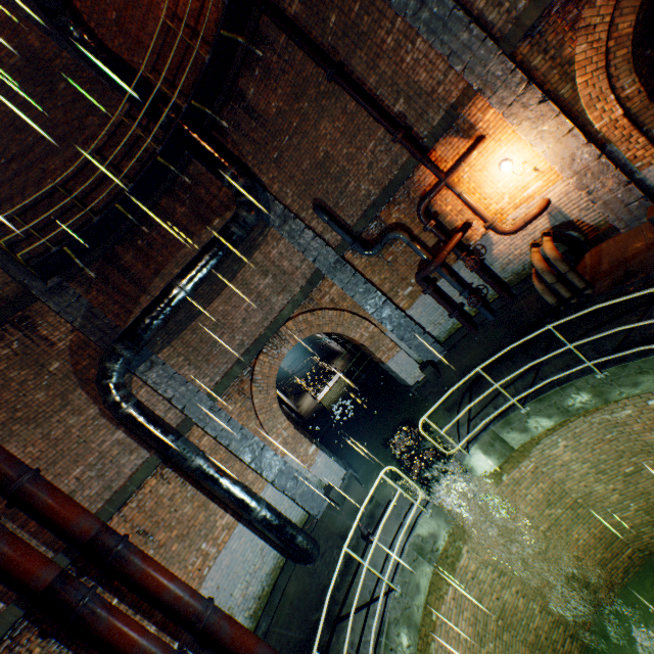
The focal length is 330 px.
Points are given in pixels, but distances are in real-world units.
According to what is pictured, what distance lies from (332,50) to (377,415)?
10.9 meters

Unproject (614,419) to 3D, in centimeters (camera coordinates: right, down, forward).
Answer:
(552, 177, 627)

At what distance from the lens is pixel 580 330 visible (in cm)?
655

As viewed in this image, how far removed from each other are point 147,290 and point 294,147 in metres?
5.66

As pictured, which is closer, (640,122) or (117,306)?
(640,122)

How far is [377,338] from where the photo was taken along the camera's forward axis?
985cm

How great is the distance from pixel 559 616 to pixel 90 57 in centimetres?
1691

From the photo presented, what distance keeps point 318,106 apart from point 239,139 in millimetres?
2364

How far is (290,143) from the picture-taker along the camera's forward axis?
344 inches

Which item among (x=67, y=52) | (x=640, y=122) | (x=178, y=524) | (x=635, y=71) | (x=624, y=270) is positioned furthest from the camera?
(x=67, y=52)

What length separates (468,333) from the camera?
9391mm

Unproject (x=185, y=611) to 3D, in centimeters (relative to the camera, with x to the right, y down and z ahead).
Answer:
(-269, 542, 622)

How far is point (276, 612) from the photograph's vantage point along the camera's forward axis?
7430 millimetres

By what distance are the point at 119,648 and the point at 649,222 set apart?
12095 mm

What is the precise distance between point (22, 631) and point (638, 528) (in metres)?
11.9

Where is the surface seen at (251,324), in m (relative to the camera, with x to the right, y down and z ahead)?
(-2.23, -0.08, 9.70)

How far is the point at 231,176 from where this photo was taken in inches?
323

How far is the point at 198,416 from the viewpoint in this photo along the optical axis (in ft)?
28.2

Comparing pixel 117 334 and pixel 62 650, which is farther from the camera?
pixel 117 334

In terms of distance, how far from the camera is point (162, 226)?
945 centimetres

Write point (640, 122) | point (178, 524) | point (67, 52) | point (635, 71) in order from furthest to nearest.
point (67, 52) → point (178, 524) → point (640, 122) → point (635, 71)

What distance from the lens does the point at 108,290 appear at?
8906 mm

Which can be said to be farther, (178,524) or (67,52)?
(67,52)
